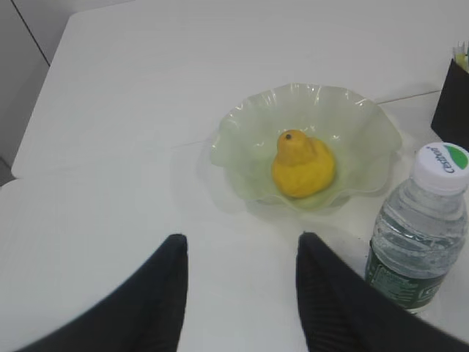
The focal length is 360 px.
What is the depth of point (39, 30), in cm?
88.7
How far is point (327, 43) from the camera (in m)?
0.675
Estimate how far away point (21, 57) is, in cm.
86.0
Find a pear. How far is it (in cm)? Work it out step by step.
Pixel: (303, 165)
Edges: (274, 159), (334, 173)
Apparent size = √((334 - 274)² + (173 - 159)²) = 62 px
True size ≈ 7.0 cm
Distance = focal length × true size / apparent size = 360 × 7.0 / 62 = 40.6 cm
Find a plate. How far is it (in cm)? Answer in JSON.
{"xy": [235, 143], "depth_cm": 47.7}
